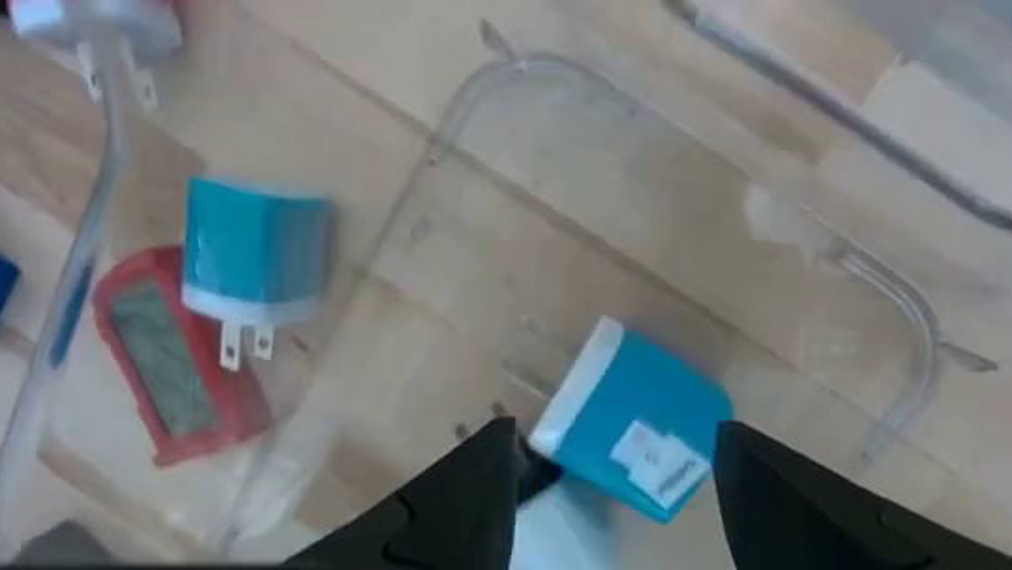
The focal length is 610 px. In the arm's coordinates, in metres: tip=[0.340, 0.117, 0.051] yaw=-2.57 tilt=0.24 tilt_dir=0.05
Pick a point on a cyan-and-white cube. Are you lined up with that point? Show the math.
Cyan-and-white cube: pixel (630, 435)
Where the gripper would land: (634, 398)
Offset right in the image ≈ 0.000 m
Offset up in the image ≈ -0.008 m
Image right, in the arm's axes = (cos(yaw), sin(yaw)) = (cos(-2.57), sin(-2.57)) = (-0.841, -0.541)
Image up, in the arm's axes = (-sin(yaw), cos(yaw)) = (0.541, -0.841)
Move = offset right · image right + offset up · image up = 0.000 · (-0.841, -0.541) + (-0.008) · (0.541, -0.841) = (-0.004, 0.007) m
Goal = tip + move = (0.340, 0.117) + (-0.004, 0.007) = (0.336, 0.124) m
Distance to move = √((-0.004)² + 0.007²) = 0.008 m
Lined up (within 0.02 m)? 0.008 < 0.02, so yes
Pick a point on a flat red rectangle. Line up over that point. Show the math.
Flat red rectangle: pixel (163, 366)
Where the gripper would land: (634, 398)
Offset right in the image ≈ -0.142 m
Offset up in the image ≈ -0.007 m, after correcting for the viewing angle (in raw pixels, the point is above the landing spot)
Image right, in the arm's axes = (cos(yaw), sin(yaw)) = (cos(-2.57), sin(-2.57)) = (-0.841, -0.541)
Image up, in the arm's axes = (-sin(yaw), cos(yaw)) = (0.541, -0.841)
Move = offset right · image right + offset up · image up = -0.142 · (-0.841, -0.541) + (-0.007) · (0.541, -0.841) = (0.116, 0.083) m
Goal = tip + move = (0.340, 0.117) + (0.116, 0.083) = (0.456, 0.200) m
Distance to move = √(0.116² + 0.083²) = 0.143 m
Lined up before moving (within 0.02 m)? 0.143 ≥ 0.02, so no
